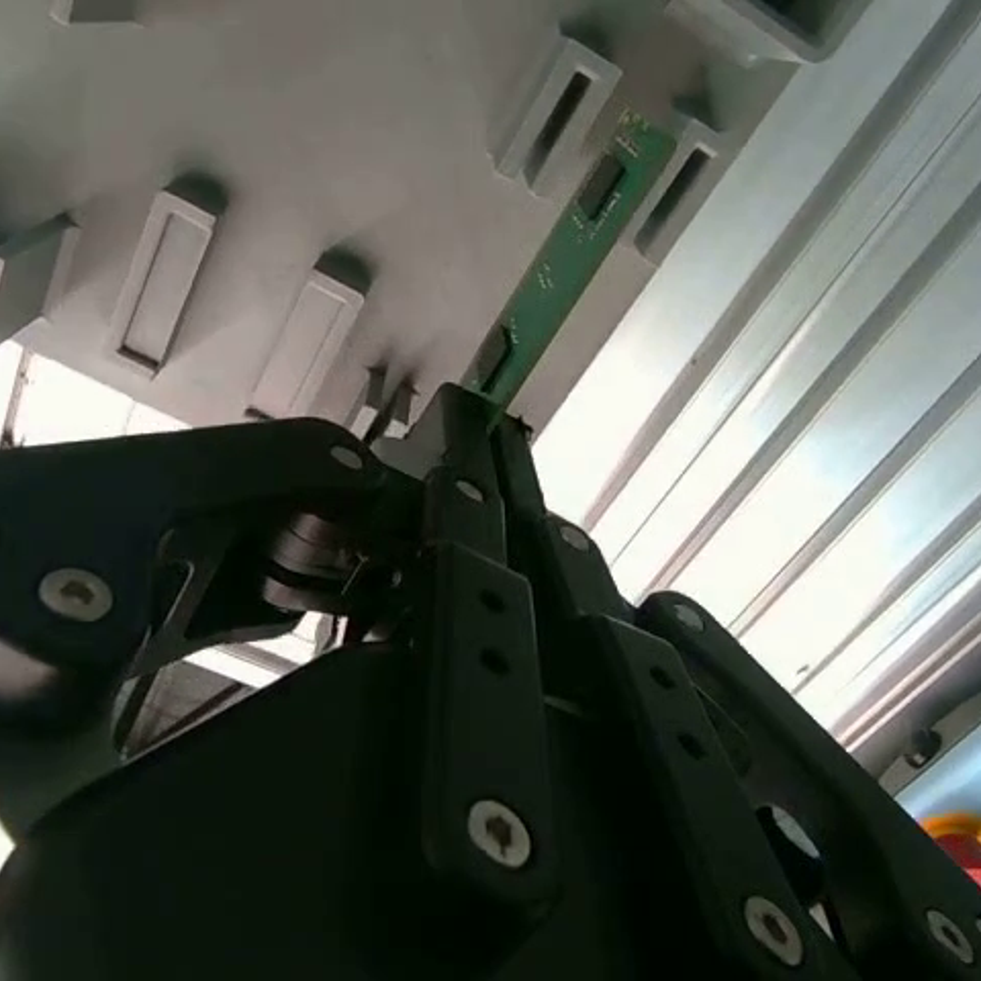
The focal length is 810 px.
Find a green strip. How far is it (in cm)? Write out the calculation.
Pixel: (632, 164)
Endpoints: (488, 395), (652, 127)
Apparent span = sqrt((652 - 488)^2 + (395 - 127)^2) = 314 px
Physical span: about 6.0 cm
Distance = focal length * physical span / apparent span = 810 * 6.0 / 314 = 15.5 cm
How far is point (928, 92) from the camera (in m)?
0.217
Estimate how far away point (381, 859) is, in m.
0.067
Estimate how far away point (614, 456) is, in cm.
28.1
